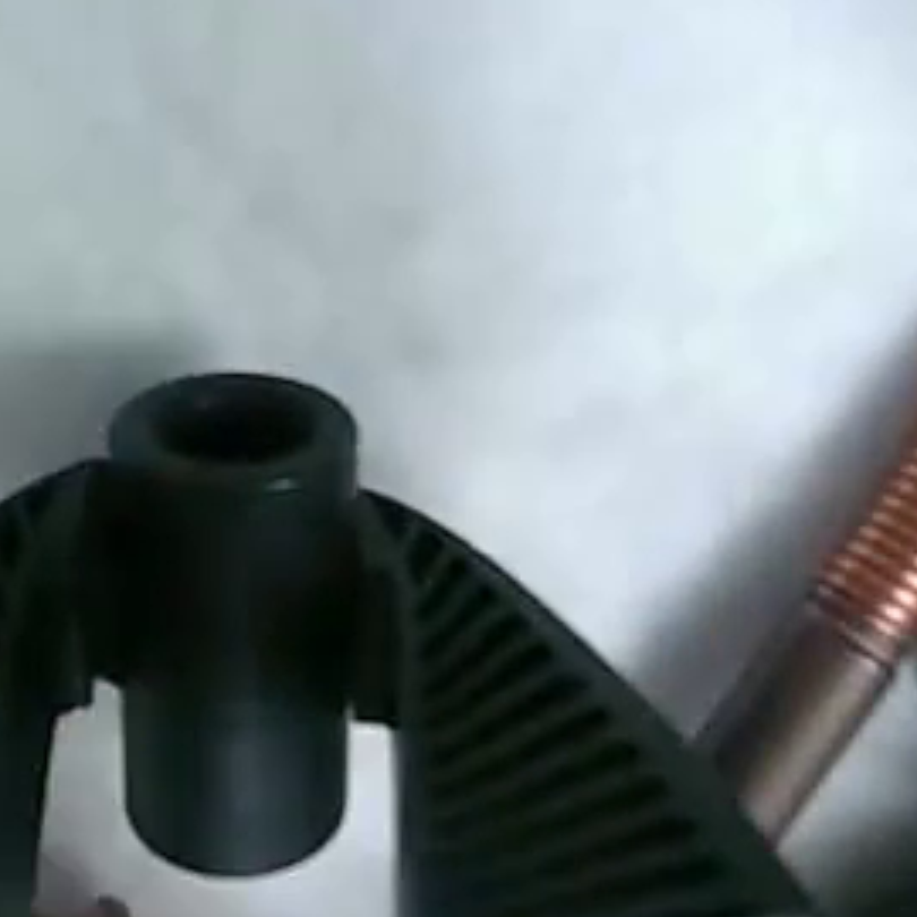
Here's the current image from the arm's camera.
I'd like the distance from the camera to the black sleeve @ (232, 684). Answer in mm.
118 millimeters
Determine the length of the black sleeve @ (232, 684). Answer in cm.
4 centimeters
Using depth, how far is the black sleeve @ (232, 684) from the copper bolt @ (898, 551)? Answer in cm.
5 centimeters
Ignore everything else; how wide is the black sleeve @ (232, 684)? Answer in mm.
19 millimeters
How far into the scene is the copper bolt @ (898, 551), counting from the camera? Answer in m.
0.12 meters
